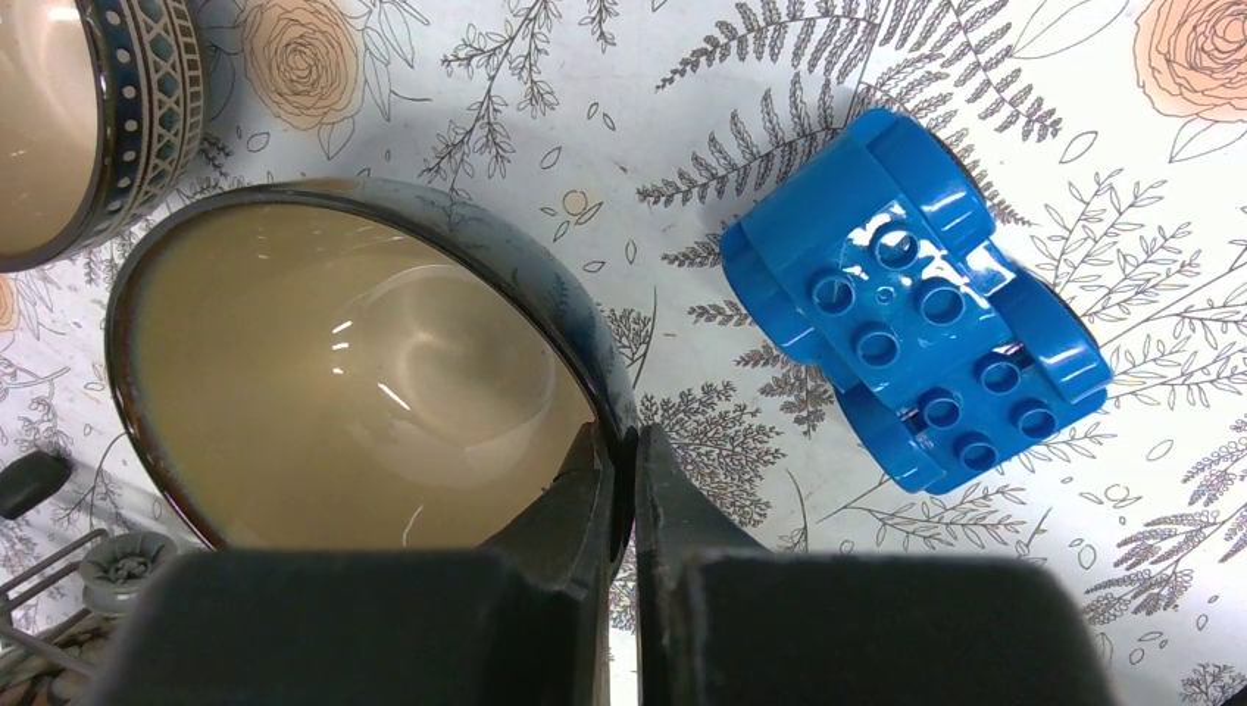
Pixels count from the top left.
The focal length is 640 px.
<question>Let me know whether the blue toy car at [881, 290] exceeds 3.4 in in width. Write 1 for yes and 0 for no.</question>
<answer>0</answer>
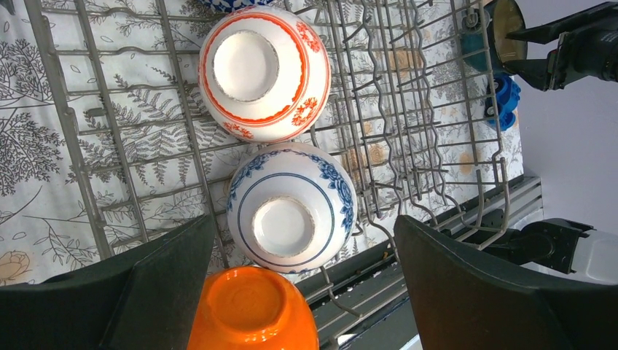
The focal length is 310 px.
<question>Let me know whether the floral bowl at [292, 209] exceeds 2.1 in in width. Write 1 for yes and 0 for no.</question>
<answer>1</answer>
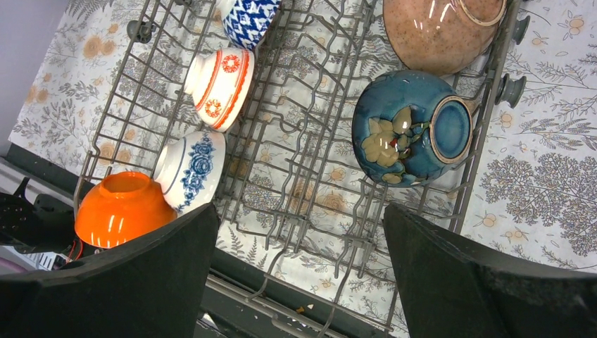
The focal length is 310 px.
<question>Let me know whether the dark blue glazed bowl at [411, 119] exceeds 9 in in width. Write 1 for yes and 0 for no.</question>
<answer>0</answer>
